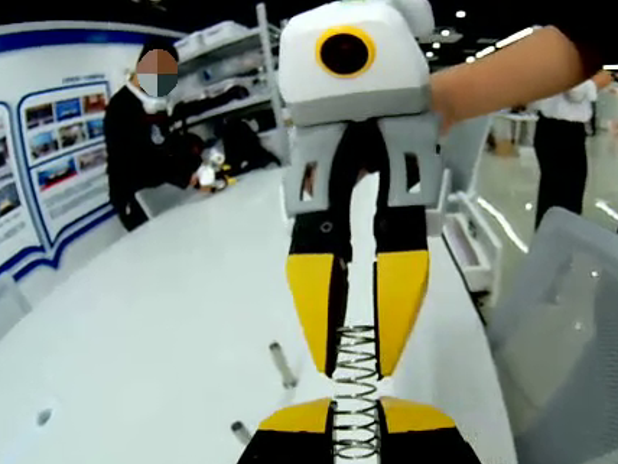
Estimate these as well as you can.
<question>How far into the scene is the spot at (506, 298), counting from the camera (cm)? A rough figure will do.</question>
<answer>29 centimeters</answer>
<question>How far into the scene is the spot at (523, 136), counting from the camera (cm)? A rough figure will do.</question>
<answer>414 centimeters</answer>
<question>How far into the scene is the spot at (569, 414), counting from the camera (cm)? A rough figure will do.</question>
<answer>15 centimeters</answer>
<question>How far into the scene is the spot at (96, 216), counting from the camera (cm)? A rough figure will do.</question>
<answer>203 centimeters</answer>
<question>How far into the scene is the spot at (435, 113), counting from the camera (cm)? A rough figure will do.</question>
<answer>15 centimeters</answer>
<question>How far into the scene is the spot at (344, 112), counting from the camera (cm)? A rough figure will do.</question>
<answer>15 centimeters</answer>
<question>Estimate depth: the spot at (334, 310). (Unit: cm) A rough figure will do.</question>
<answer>11 centimeters</answer>
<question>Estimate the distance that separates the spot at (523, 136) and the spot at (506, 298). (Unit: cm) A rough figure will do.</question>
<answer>544 centimeters</answer>
